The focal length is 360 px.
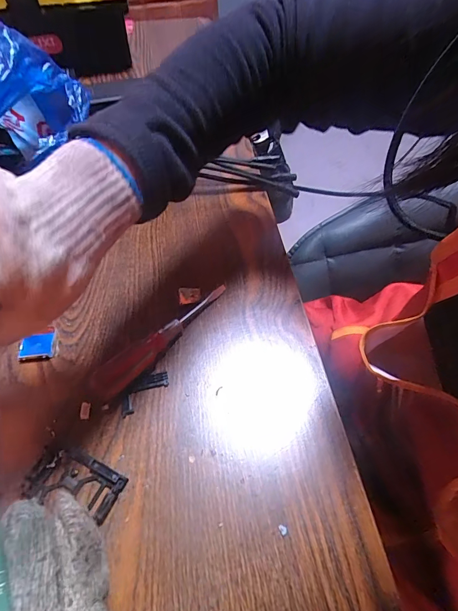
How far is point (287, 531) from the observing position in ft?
0.757

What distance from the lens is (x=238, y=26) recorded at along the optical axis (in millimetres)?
243

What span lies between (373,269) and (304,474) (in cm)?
47.2

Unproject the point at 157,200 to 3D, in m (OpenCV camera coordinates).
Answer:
(-0.043, -0.063, 0.219)

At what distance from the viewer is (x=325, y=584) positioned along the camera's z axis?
0.710 feet

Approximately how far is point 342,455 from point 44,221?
238 mm

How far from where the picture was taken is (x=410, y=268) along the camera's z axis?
634 millimetres

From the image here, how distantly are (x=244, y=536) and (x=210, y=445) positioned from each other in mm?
61

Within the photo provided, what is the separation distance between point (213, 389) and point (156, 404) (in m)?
0.046

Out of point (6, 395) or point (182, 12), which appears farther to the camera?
point (182, 12)

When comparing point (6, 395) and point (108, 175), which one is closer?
point (108, 175)

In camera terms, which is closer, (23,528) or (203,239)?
(23,528)

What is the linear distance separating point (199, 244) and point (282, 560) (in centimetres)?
28.2

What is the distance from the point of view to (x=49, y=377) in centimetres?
29.4

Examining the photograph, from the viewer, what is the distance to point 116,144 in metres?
0.190

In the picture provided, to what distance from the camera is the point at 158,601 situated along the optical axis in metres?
0.211

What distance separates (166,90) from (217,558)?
281mm

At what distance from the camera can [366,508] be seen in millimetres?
239

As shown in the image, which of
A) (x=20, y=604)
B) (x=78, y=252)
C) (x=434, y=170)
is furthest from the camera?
(x=434, y=170)

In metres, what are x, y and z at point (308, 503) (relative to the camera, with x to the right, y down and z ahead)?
(0.053, 0.131, 0.240)

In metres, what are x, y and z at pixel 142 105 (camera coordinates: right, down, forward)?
(-0.048, -0.110, 0.200)

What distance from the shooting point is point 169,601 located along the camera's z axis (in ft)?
0.693

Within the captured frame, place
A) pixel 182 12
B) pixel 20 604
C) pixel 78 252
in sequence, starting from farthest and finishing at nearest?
pixel 182 12 > pixel 78 252 > pixel 20 604
